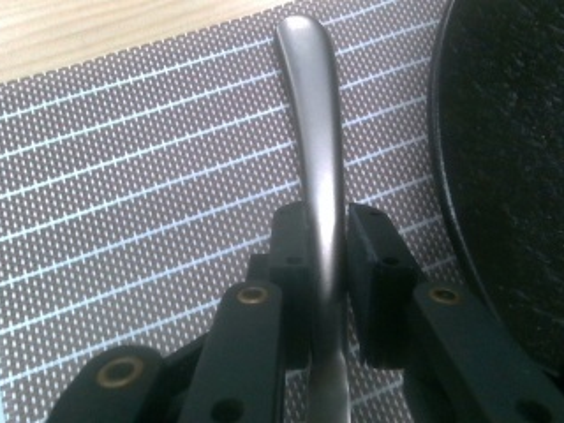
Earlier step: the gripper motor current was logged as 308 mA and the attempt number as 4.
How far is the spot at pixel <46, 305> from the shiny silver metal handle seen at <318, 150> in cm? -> 8.6 cm.
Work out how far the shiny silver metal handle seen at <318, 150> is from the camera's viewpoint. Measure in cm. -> 10.3 cm.
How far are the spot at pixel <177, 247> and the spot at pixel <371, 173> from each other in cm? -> 6.2 cm.
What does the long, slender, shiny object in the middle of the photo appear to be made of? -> It appears to be made of metal.
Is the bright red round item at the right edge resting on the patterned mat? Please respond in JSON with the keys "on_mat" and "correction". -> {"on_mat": true, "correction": "The round item at the right edge is black, not bright red."}
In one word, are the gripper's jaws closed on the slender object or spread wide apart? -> Closed
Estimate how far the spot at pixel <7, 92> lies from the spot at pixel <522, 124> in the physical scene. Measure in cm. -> 15.5 cm.
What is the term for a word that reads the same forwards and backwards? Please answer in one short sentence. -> Such a word is called a palindrome.
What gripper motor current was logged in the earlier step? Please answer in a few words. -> 308 mA
